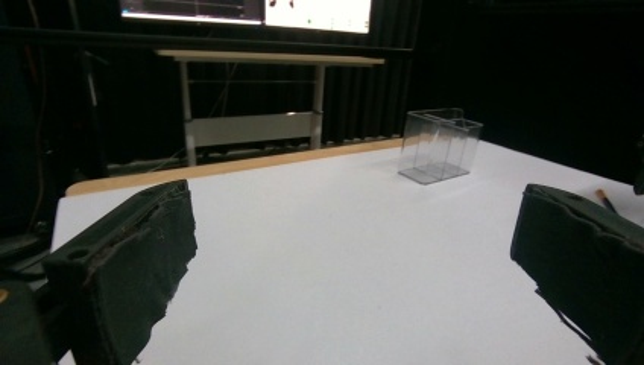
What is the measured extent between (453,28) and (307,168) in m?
1.379

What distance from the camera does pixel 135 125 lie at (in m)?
2.012

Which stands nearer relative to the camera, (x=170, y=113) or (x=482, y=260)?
(x=482, y=260)

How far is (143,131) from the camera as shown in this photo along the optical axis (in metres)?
2.046

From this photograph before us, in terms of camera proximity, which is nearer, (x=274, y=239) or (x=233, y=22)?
(x=274, y=239)

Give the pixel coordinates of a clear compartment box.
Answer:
(439,143)

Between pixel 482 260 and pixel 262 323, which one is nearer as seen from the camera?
pixel 262 323

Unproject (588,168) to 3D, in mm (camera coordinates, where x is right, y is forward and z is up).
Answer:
(1029, 1263, 59)

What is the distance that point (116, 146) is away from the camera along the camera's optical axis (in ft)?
6.520

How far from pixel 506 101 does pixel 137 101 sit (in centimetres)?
199.8

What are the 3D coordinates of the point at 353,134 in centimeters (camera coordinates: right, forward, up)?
(26.7, 283.3, 41.7)

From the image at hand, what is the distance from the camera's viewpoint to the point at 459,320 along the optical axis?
26.2cm

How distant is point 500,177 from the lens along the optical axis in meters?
0.569

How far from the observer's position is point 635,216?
462mm

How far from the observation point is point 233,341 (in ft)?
0.745

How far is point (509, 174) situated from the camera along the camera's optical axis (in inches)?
23.18

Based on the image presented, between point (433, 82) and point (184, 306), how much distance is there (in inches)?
63.81

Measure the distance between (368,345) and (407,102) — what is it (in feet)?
5.316
